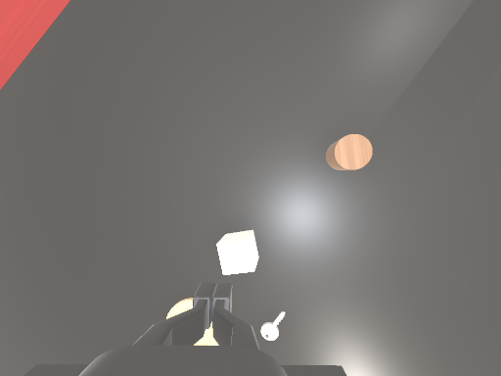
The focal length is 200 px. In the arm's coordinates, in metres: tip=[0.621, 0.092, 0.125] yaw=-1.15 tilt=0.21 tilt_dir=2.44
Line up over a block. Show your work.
Block: pixel (238, 253)
Spot straight below the gripper: (243, 248)
Gap right in the picture: about -0.005 m
Gap up in the picture: about -0.006 m
Picture right, in the arm's axes = (cos(yaw), sin(yaw)) = (cos(-1.15), sin(-1.15)) = (0.408, -0.913)
Picture up, in the arm's axes = (-sin(yaw), cos(yaw)) = (0.913, 0.408)
Move = gap right * picture right + gap up * picture up = -0.005 * (0.408, -0.913) + (-0.006) * (0.913, 0.408) = (-0.008, 0.002) m
Target = tip + move = (0.621, 0.092) + (-0.008, 0.002) = (0.613, 0.094) m
Distance to move = sqrt((-0.008)^2 + 0.002^2) = 0.008 m
Lined up before moving (within 0.02 m)? 0.008 < 0.02, so yes
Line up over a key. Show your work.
Key: pixel (272, 328)
Spot straight below the gripper: (243, 248)
Gap right in the picture: about 0.035 m
Gap up in the picture: about -0.116 m
Picture right, in the arm's axes = (cos(yaw), sin(yaw)) = (cos(-1.15), sin(-1.15)) = (0.408, -0.913)
Picture up, in the arm's axes = (-sin(yaw), cos(yaw)) = (0.913, 0.408)
Move = gap right * picture right + gap up * picture up = 0.035 * (0.408, -0.913) + (-0.116) * (0.913, 0.408) = (-0.092, -0.079) m
Target = tip + move = (0.621, 0.092) + (-0.092, -0.079) = (0.529, 0.013) m
Distance to move = sqrt((-0.092)^2 + (-0.079)^2) = 0.121 m
Lined up before moving (within 0.02 m)? 0.121 >= 0.02, so no
